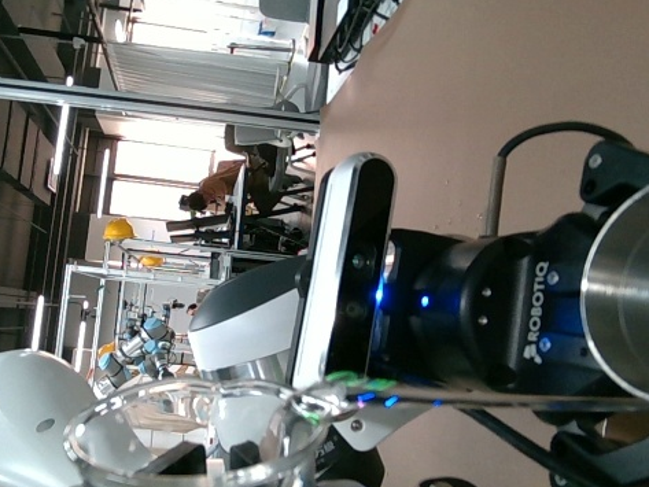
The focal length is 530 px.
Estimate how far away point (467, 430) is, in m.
0.540
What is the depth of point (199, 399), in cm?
14.8
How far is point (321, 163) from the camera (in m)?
1.316
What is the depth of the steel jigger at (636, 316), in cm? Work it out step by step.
Physical size ~ 5.4 cm
Edge pixels: (636, 194), (636, 395)
Apparent size = 395 - 194 = 201 px
Depth = focal length * physical size / apparent size = 530 * 5.4 / 201 = 14.2 cm
